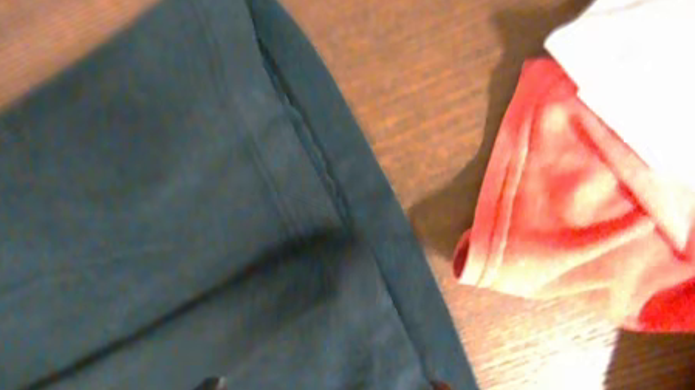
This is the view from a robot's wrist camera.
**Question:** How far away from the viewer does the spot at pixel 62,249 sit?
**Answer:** approx. 250 mm

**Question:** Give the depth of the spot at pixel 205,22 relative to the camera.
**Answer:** approx. 254 mm

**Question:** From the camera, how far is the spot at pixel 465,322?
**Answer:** approx. 238 mm

